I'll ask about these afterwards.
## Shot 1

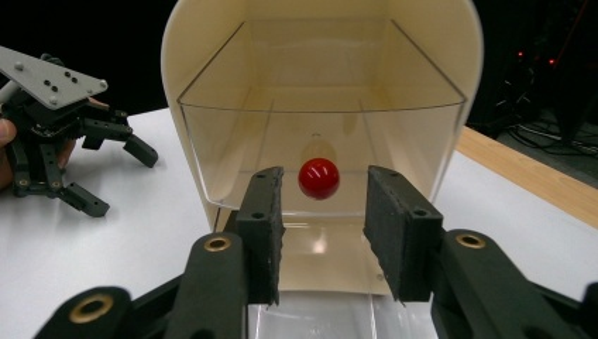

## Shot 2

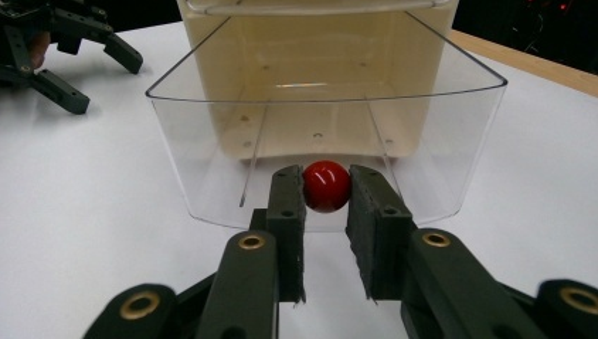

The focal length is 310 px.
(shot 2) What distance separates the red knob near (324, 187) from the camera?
9.8 cm
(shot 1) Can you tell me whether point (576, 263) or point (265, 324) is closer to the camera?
point (265, 324)
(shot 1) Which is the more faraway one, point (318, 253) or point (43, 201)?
point (43, 201)
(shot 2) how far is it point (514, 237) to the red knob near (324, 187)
13.7 cm
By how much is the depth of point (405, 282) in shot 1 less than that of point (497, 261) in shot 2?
8.3 cm
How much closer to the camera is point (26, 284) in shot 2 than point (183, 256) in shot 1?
11.0 cm
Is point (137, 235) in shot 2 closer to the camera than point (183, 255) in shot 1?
yep
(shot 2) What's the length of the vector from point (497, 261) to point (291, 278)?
13.8 cm
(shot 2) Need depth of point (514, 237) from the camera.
17.0 cm
